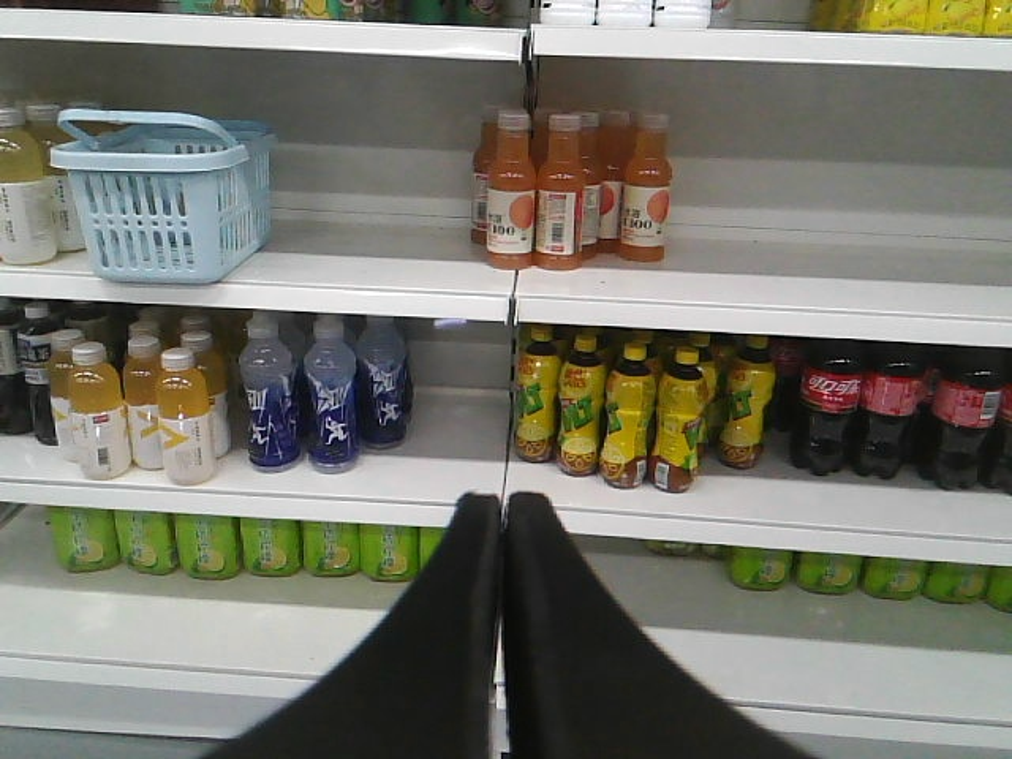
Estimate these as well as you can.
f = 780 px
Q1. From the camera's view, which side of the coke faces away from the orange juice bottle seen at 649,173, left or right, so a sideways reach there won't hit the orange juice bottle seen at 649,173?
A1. Right.

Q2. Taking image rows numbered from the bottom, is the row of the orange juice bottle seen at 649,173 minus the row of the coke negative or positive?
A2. Positive.

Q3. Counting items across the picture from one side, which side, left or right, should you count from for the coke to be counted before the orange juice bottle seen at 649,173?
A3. Right.

